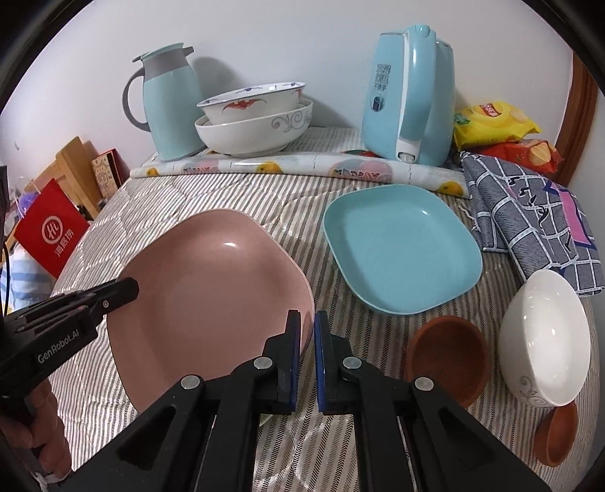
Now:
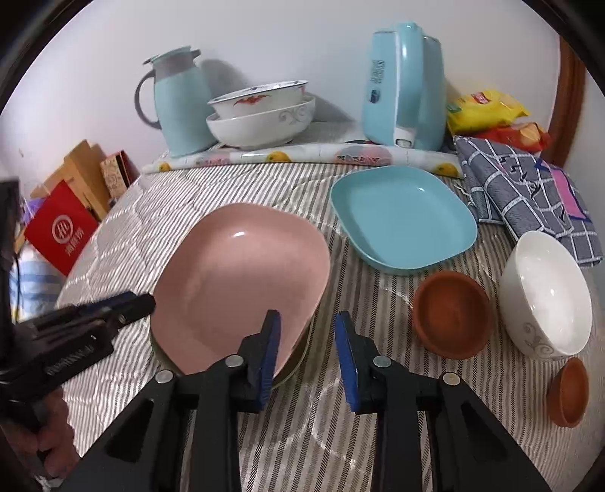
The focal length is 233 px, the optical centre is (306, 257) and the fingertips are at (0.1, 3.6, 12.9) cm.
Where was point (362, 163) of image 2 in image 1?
[360, 178]
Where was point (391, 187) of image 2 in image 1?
[392, 211]
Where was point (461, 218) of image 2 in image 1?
[465, 251]
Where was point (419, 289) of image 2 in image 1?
[415, 339]
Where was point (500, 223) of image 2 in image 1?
[504, 251]
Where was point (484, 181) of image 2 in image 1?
[492, 206]
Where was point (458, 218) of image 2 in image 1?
[462, 251]
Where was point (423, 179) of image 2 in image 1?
[427, 203]
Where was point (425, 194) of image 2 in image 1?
[428, 221]
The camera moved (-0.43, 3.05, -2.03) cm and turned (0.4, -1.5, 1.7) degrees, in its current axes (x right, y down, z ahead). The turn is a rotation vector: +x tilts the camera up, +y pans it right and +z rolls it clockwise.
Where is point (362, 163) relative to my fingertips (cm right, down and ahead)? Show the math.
In image 1: (360, 178)
Lens distortion: too large to triangulate
Depth ≈ 30.2 cm
Right of the camera ≈ 7.8 cm
Down from the camera ≈ -13.3 cm
From the fingertips = (right, down, depth) - fingertips = (7.8, -13.3, 30.2) - (0.1, 3.6, 12.9) = (7.7, -16.9, 17.3) cm
If I closed now, would that point be between the fingertips? no
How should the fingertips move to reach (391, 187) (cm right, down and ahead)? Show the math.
In image 1: (392, 211)
Lens distortion: too large to triangulate
Depth ≈ 25.7 cm
Right of the camera ≈ 10.2 cm
Down from the camera ≈ -8.4 cm
From the fingertips = (right, down, depth) - fingertips = (10.2, -8.4, 25.7) - (0.1, 3.6, 12.9) = (10.1, -12.0, 12.8) cm
If I closed now, would that point be between the fingertips? no
